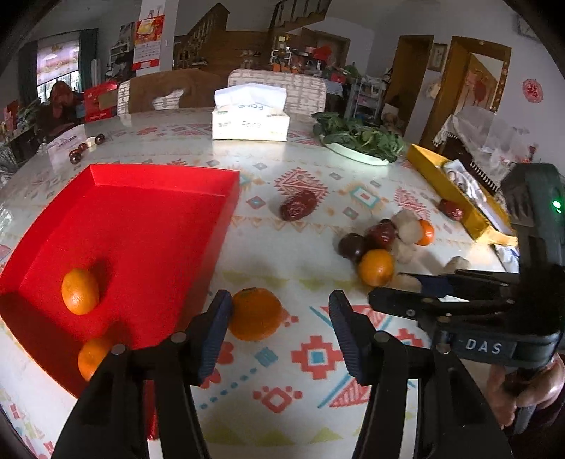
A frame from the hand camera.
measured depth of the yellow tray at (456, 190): 30.5 centimeters.
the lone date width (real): 2.6 centimeters.
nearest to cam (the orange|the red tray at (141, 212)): The orange.
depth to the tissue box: 32.8 centimeters.
